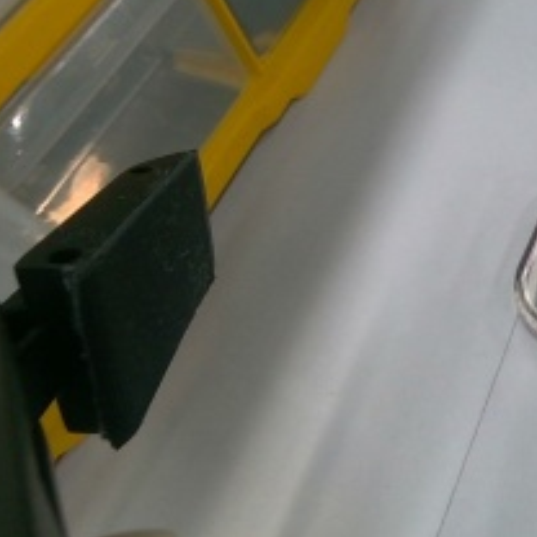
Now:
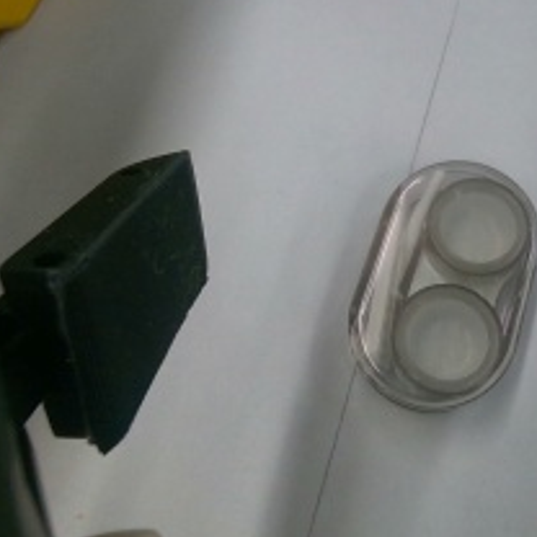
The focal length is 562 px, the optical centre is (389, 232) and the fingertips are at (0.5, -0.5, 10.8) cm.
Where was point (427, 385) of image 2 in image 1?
out of view
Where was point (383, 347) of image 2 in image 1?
out of view
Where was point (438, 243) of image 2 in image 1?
out of view
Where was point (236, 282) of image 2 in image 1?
[434, 260]
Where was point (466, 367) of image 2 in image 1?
out of view
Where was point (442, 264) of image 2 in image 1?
out of view
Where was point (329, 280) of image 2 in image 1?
[500, 261]
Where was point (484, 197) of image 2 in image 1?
out of view
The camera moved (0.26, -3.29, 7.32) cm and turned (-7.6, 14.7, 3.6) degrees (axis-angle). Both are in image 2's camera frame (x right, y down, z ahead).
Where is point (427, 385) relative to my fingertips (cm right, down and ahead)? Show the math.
Same point in image 1: out of view, so can't triangulate
Depth by eye ≈ 12.9 cm
Right of the camera = (x - centre x) * depth / focal length = (427 - 389) * 12.9 / 562 = 0.9 cm
Down from the camera = (y - centre y) * depth / focal length = (385 - 232) * 12.9 / 562 = 3.5 cm
Offset = (right, down, depth) - fingertips = (0.9, 3.5, 12.9) - (0.5, -0.5, 10.8) = (0.4, 4.0, 2.1) cm
If I closed now, would that point be between the fingertips? no
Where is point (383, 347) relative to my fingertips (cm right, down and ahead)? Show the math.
Same point in image 1: out of view, so can't triangulate
Depth by eye ≈ 13.1 cm
Right of the camera = (x - centre x) * depth / focal length = (383 - 389) * 13.1 / 562 = -0.1 cm
Down from the camera = (y - centre y) * depth / focal length = (347 - 232) * 13.1 / 562 = 2.7 cm
Offset = (right, down, depth) - fingertips = (-0.1, 2.7, 13.1) - (0.5, -0.5, 10.8) = (-0.6, 3.2, 2.3) cm
If I closed now, would that point be between the fingertips? no
